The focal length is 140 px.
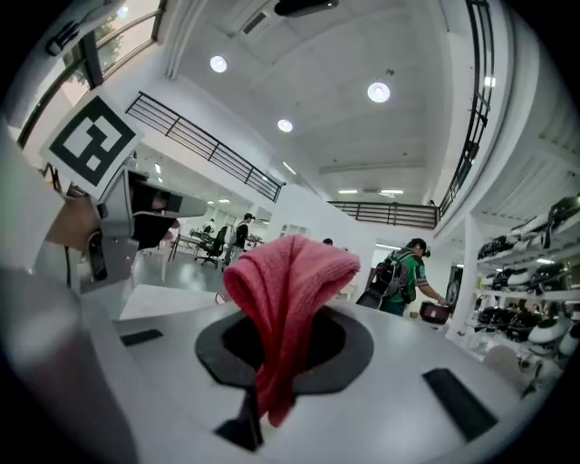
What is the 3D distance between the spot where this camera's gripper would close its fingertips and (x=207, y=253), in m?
4.066

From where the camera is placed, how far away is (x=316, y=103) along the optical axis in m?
3.436

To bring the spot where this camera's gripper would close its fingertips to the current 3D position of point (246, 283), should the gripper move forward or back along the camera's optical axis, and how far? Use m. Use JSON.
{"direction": "back", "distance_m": 0.043}

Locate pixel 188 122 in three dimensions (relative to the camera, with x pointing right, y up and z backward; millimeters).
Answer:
(-2966, 3061, -2901)

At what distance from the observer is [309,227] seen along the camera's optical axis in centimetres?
412.3

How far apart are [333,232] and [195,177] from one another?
4525 millimetres

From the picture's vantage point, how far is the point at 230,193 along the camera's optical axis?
4294 millimetres

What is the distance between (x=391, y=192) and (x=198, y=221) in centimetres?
828.5

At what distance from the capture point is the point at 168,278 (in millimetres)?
1798

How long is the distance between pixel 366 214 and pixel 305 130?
3.933 metres

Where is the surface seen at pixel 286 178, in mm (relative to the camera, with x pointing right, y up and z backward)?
(-126, 2218, -6062)

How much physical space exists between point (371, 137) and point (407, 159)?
1748 mm

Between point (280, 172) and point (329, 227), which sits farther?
point (280, 172)

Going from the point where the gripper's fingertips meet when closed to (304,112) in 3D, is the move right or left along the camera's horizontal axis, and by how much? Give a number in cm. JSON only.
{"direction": "right", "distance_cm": 49.9}

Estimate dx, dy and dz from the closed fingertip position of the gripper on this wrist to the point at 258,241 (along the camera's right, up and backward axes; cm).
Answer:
(-106.7, -47.2, -456.9)

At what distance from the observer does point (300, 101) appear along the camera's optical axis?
348.8 centimetres

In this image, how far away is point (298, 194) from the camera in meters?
4.740

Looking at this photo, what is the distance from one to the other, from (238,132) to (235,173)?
61.80 inches

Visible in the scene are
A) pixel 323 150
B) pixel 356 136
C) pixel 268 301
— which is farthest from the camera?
pixel 323 150

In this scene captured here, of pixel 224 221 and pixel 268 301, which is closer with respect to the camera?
pixel 268 301

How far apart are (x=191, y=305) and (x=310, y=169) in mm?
6905

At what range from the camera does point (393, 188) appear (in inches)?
205.54

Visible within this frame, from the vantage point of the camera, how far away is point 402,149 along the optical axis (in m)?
3.782

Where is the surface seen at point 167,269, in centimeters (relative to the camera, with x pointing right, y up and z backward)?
(-237.4, -84.0, -206.7)

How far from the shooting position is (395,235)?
13.040 ft

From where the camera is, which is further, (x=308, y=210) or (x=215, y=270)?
(x=308, y=210)

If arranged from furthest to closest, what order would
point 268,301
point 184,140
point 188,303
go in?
1. point 184,140
2. point 188,303
3. point 268,301
